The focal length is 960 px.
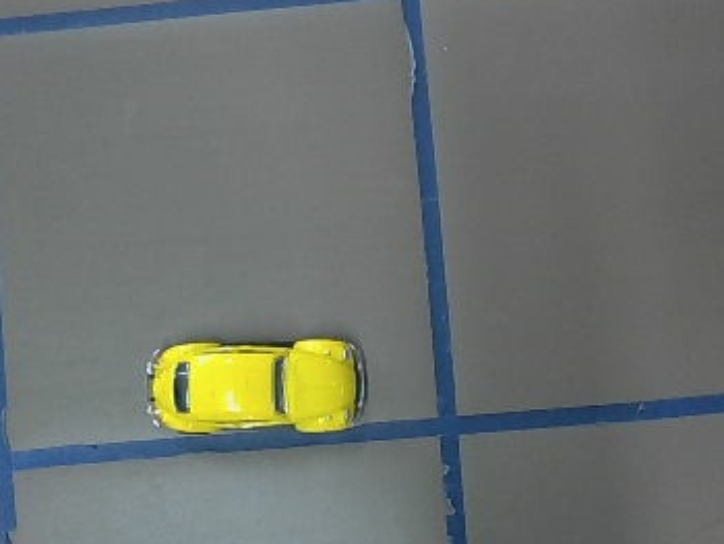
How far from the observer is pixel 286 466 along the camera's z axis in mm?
507

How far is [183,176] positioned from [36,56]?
0.106 metres

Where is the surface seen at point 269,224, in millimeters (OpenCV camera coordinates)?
(-50, -26, 521)

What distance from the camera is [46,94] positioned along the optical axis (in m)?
0.530

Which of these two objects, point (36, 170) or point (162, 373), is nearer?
point (162, 373)

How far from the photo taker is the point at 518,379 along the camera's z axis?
509mm

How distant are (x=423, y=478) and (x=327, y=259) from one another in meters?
0.128

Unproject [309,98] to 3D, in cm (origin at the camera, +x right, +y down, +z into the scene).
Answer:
(-2.9, -9.4, 52.7)

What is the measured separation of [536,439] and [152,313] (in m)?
0.217

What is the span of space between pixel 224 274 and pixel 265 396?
0.080 metres

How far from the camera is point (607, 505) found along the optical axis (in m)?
0.501

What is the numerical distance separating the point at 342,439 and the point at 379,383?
0.036 m

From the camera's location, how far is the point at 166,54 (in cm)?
53.1

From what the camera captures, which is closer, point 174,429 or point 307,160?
point 174,429

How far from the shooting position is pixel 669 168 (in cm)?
51.9

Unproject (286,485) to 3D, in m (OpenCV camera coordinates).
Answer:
(-0.040, 0.114, 0.506)

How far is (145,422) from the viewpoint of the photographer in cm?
51.1

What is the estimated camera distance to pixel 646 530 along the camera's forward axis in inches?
19.66

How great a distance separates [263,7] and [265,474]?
10.02 inches

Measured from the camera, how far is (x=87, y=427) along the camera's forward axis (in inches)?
20.12
